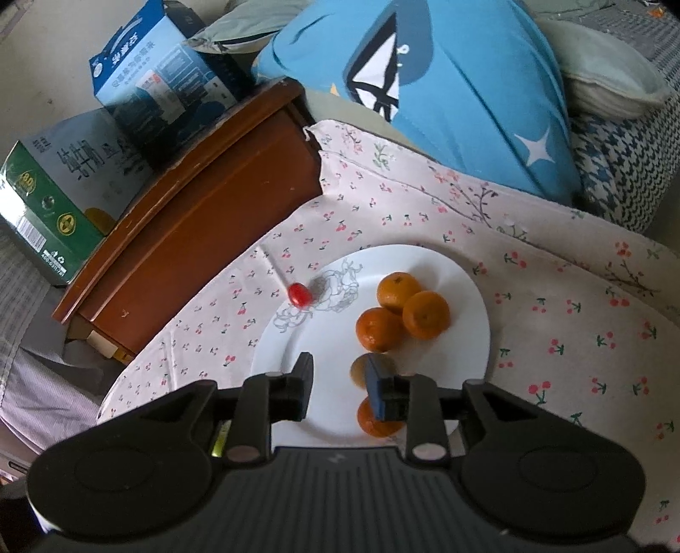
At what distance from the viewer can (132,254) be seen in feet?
1.23

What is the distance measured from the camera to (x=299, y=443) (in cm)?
21.5

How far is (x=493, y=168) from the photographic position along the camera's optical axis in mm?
161

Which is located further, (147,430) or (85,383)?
(85,383)

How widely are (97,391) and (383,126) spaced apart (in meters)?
0.75

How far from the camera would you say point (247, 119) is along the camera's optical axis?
0.34 m

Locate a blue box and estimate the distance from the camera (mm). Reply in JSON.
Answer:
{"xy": [162, 68], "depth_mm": 411}

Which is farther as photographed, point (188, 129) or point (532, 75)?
point (188, 129)

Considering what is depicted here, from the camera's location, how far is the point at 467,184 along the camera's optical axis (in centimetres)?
18.8

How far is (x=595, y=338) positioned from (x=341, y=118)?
0.31 meters

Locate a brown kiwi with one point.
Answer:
(359, 370)

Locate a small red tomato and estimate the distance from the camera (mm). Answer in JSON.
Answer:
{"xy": [298, 295], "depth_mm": 302}

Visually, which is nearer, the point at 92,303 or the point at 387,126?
the point at 387,126

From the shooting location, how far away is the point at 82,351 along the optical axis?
522 millimetres

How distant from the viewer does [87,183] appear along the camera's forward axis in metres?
0.34

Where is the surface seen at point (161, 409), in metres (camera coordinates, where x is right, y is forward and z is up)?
(-0.047, 0.071, -0.033)

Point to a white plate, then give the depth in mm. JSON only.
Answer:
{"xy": [323, 340], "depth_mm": 278}

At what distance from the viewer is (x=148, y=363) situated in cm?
42.4

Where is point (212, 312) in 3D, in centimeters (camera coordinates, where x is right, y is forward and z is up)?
(-16.6, 40.4, -3.6)

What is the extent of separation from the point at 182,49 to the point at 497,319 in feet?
2.00

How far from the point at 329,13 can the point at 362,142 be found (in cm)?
14.0
